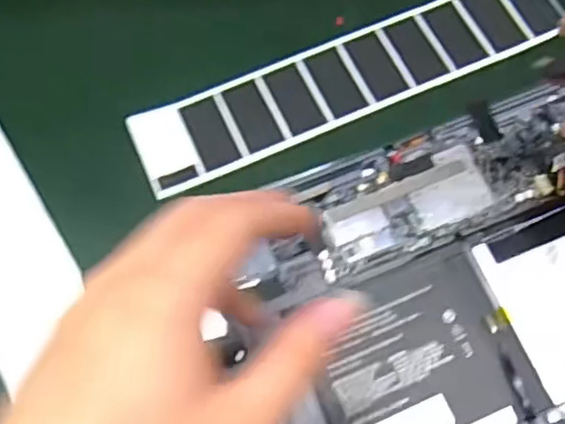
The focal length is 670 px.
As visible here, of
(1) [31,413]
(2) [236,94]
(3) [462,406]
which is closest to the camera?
(1) [31,413]

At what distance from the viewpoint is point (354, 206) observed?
34.3 centimetres

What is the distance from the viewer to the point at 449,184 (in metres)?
0.342

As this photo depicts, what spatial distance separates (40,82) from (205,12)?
12.0 centimetres

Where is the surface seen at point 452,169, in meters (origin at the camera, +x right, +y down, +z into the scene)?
(0.089, -0.022, 0.345)

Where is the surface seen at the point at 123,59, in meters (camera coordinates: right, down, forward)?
(-0.107, -0.102, 0.489)

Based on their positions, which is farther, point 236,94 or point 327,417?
point 236,94

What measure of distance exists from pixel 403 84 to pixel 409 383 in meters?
0.186

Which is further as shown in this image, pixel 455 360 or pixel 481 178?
pixel 481 178

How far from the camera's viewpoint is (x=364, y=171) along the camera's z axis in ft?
1.156

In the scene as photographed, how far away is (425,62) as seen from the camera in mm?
410

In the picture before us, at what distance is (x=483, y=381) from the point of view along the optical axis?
0.292m

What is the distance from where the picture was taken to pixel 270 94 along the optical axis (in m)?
0.412

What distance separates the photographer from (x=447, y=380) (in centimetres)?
29.5

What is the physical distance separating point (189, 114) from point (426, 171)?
149 mm

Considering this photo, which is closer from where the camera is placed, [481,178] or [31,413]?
[31,413]

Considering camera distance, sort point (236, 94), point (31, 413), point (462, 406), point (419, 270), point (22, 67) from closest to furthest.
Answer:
point (31, 413) < point (462, 406) < point (419, 270) < point (236, 94) < point (22, 67)

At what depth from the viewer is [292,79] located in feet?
1.365

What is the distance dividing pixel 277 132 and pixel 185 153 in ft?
0.178

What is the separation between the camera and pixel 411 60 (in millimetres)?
411

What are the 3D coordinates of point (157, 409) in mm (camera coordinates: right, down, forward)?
(-35, 57, 191)

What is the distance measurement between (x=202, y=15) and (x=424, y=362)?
302mm

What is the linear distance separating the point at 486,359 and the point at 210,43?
30.6 cm
